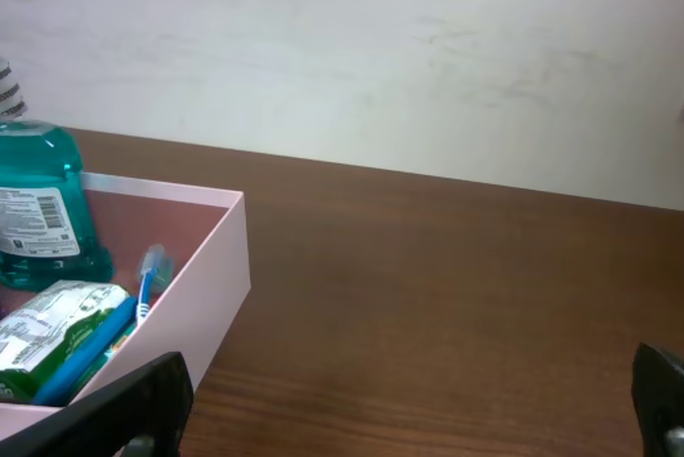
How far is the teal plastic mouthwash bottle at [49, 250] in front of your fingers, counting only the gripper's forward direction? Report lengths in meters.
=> Approximately 0.200 meters
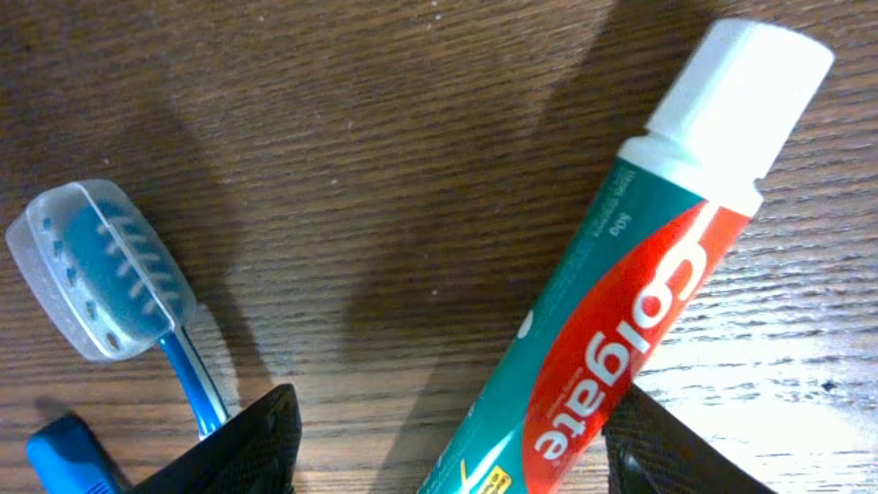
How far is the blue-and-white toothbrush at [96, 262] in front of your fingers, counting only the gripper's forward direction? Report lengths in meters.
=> Approximately 0.007 meters
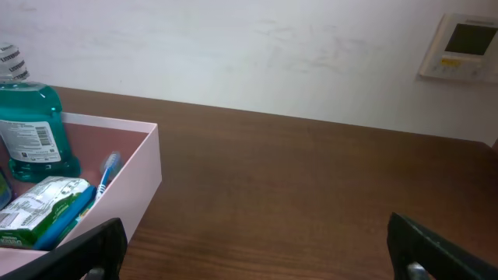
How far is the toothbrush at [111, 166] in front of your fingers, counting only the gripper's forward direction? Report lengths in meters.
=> Approximately 0.203 meters
